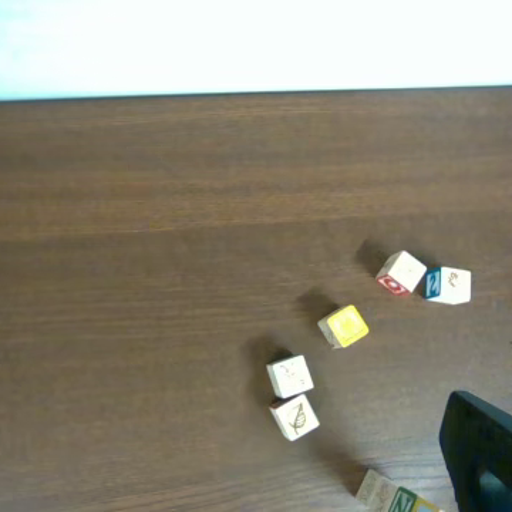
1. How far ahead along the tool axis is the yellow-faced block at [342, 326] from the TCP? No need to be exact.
about 11 in
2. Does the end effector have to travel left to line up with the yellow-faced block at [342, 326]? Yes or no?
no
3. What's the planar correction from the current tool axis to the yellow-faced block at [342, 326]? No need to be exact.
right by 4 in, then down by 7 in
